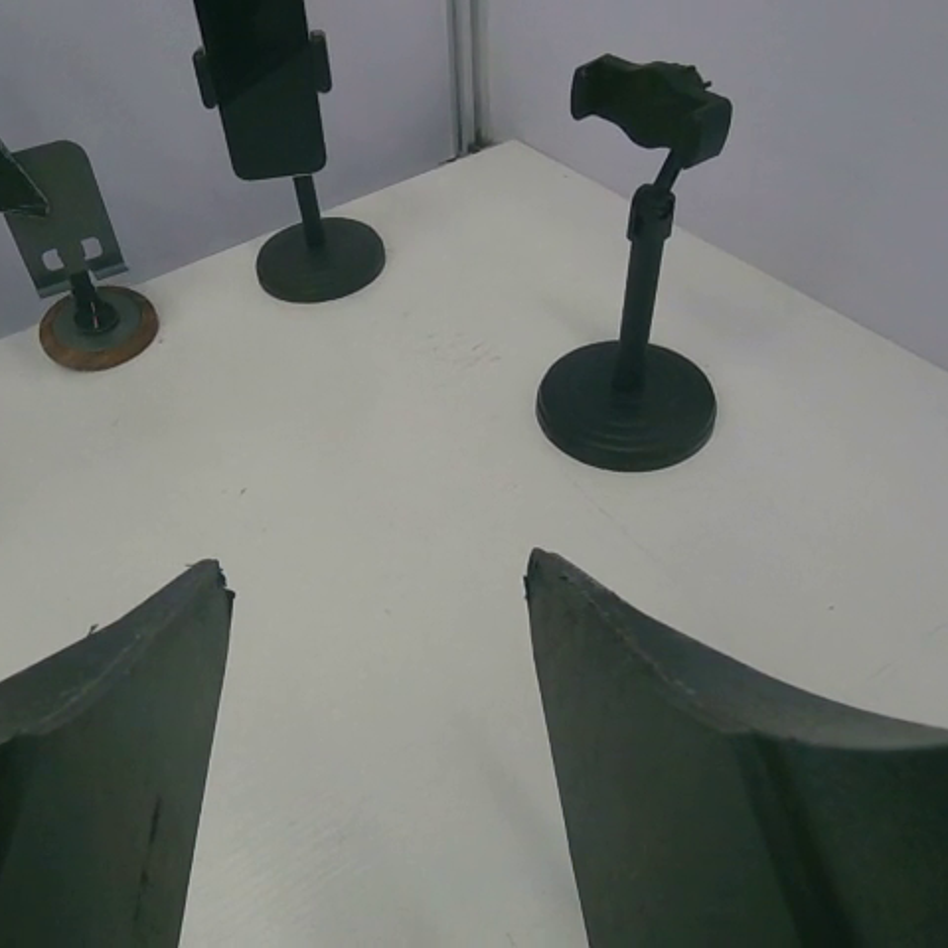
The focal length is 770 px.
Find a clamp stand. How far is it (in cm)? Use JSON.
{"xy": [623, 405], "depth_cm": 48.7}
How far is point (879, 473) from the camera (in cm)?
44.9
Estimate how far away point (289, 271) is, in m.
0.65
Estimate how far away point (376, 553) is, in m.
0.45
